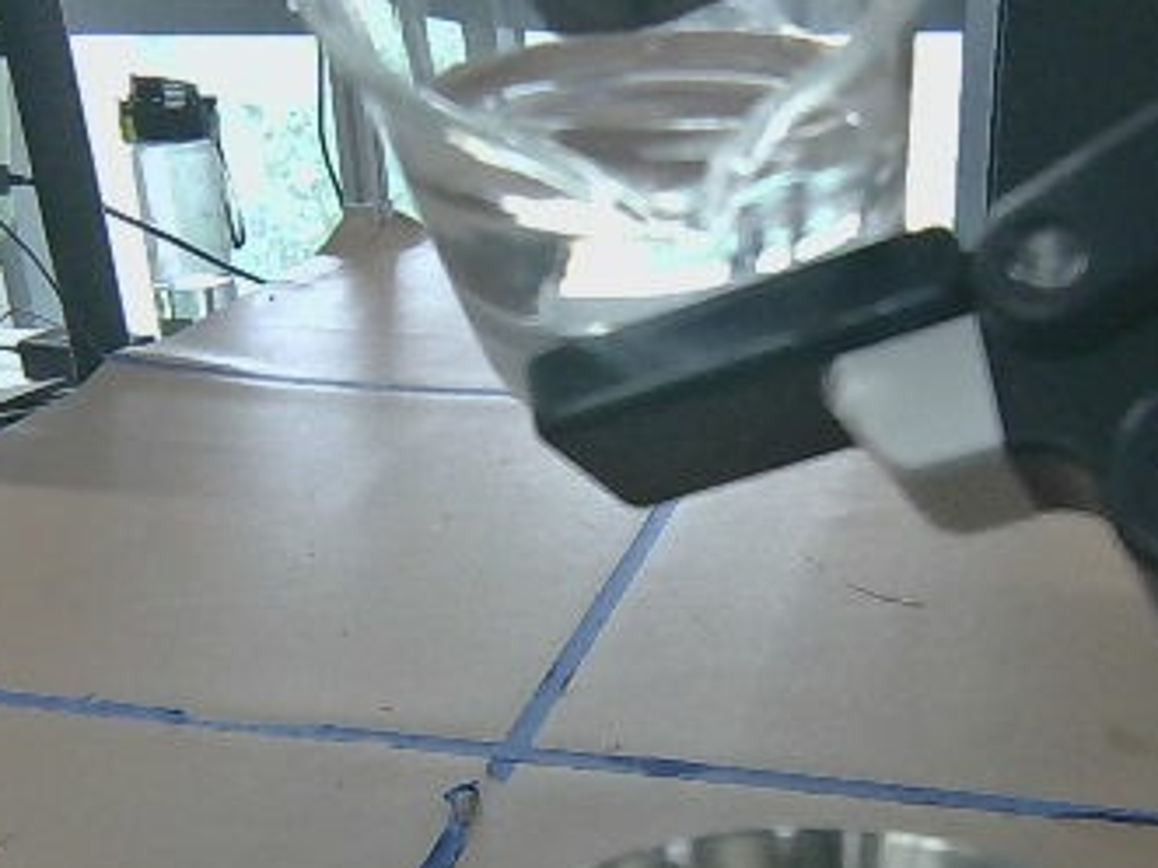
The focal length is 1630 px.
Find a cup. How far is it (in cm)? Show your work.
Position in the image: (613, 15)
Edges: (365, 94), (907, 94)
Span in pixels = 907 - 365 = 542 px
Physical span ≈ 4.3 cm
Distance = focal length * physical span / span in pixels = 1630 * 4.3 / 542 = 12.9 cm
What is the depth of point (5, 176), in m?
1.107
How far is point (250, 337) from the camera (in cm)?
108.9
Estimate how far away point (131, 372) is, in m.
1.029
